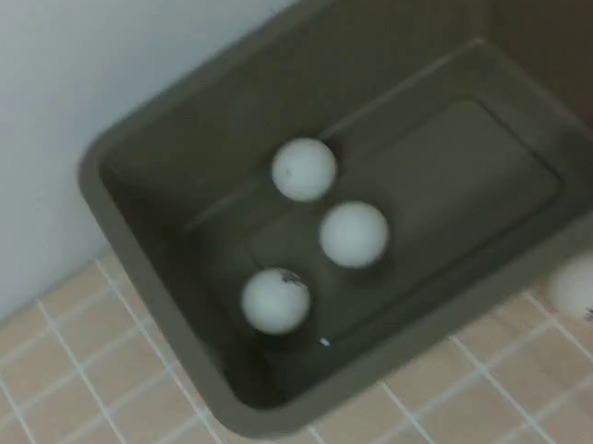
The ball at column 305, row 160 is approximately 4 centimeters in width.
